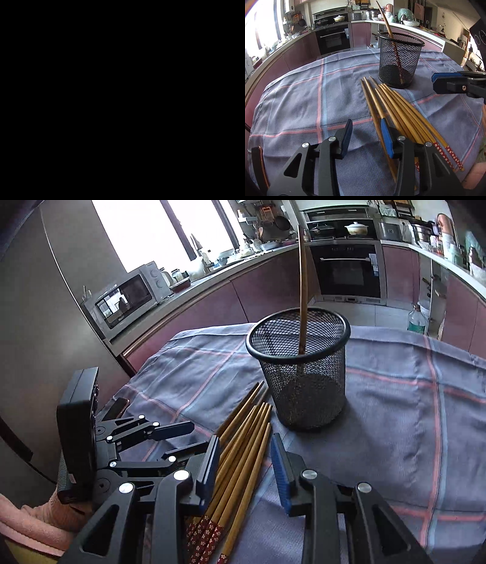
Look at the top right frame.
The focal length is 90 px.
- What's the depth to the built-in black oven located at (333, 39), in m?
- 1.758 m
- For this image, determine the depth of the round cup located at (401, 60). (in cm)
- 14.1 cm
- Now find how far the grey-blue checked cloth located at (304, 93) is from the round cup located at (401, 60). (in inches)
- 8.3 in
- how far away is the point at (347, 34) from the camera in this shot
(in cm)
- 176.7 cm
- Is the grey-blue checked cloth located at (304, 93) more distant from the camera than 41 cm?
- no
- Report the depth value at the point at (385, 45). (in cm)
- 13.9 cm
